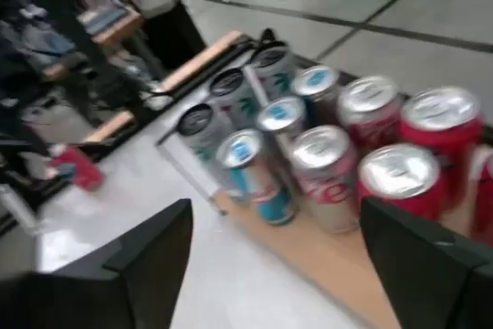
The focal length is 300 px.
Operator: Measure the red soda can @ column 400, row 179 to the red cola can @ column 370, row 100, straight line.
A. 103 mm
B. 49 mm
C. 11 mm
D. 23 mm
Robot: A.
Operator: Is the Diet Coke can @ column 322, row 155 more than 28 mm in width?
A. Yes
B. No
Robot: A.
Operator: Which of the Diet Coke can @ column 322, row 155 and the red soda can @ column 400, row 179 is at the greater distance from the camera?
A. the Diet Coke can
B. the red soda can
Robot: A.
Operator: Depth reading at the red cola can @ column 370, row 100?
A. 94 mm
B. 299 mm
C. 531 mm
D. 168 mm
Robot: B.
